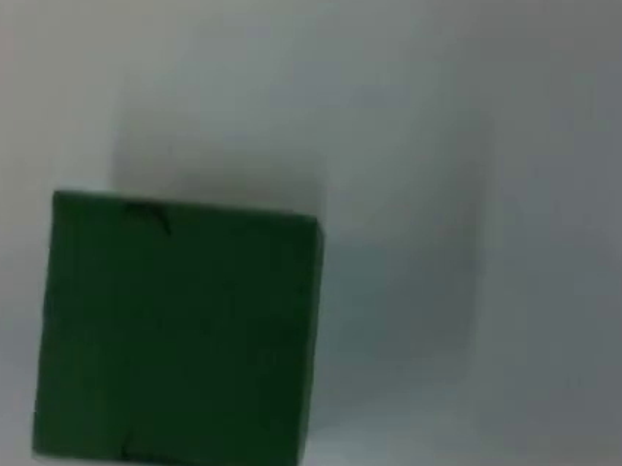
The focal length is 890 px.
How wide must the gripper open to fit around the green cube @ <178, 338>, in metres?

0.052 m.

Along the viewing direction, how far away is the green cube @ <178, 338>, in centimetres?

17.0 cm.

